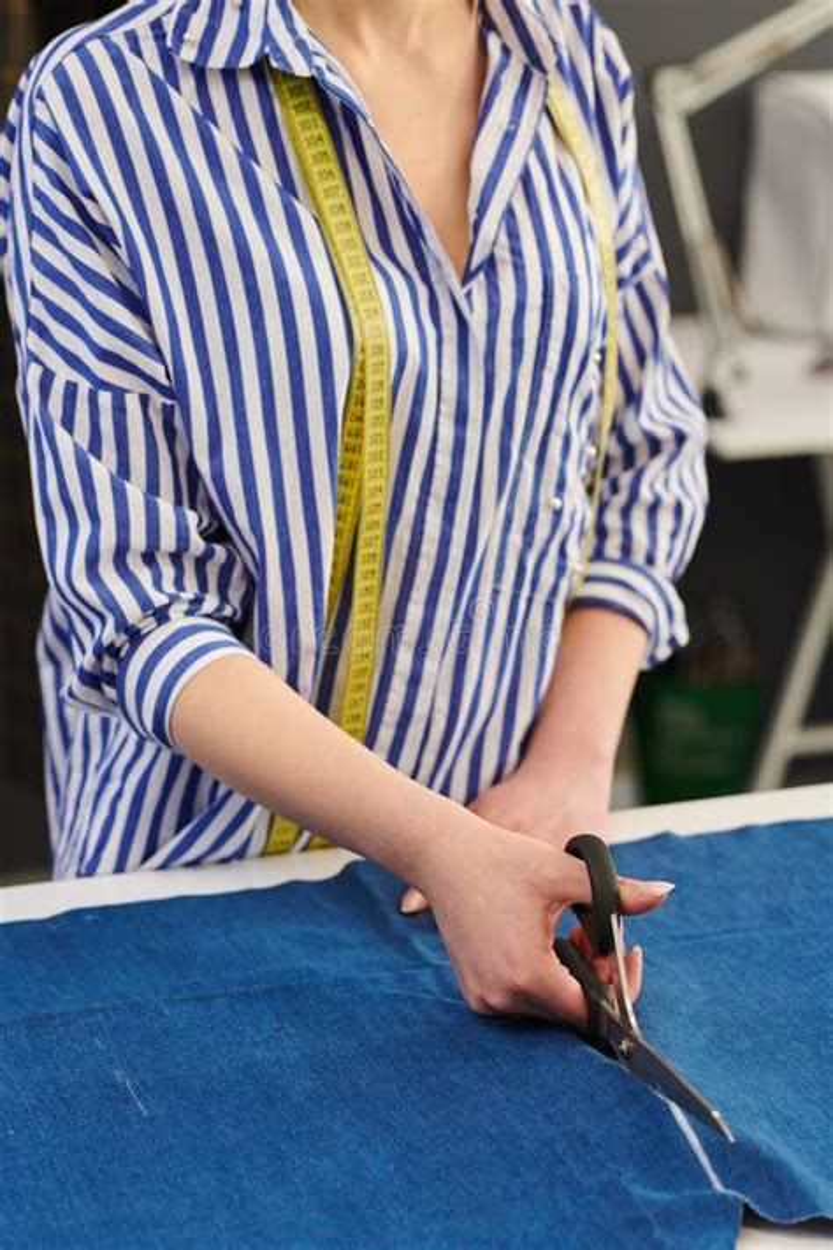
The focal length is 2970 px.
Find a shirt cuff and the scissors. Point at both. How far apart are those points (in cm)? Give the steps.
Shirt cuff: at (167, 670), depth ≈ 189.4 cm
Scissors: at (617, 995), depth ≈ 175.7 cm
Offset across the image ≈ 33.7 cm
Depth offset = 189.4 − 175.7 = 13.7 cm
Distance = √(offset across the image² + depth offset²) = √(33.7² + 13.7²) = 36.4 cm
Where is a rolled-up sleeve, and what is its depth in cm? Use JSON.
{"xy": [647, 405], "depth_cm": 218.6}
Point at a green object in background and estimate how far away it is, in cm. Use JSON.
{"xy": [695, 735], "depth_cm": 376.0}
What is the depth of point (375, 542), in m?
2.00
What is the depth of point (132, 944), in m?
1.90
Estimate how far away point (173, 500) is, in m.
1.93
